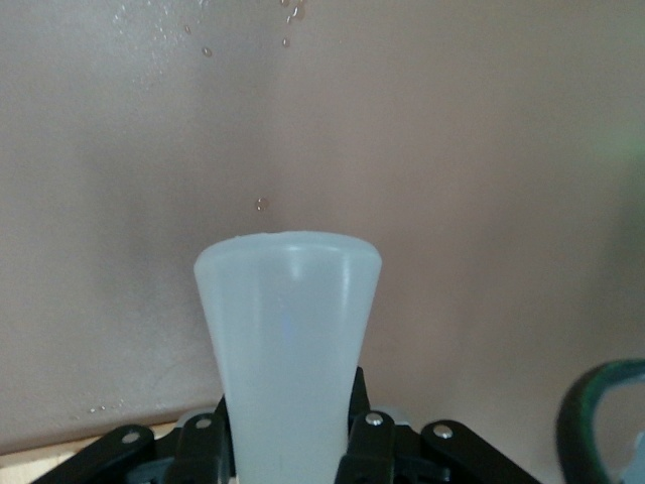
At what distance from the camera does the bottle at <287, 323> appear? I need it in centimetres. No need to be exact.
12

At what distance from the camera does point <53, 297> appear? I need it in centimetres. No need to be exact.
29

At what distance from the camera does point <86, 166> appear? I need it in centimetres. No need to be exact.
27

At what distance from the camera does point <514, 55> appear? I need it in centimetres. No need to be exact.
36

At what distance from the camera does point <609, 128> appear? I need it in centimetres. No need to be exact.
44

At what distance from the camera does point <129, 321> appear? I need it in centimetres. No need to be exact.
32

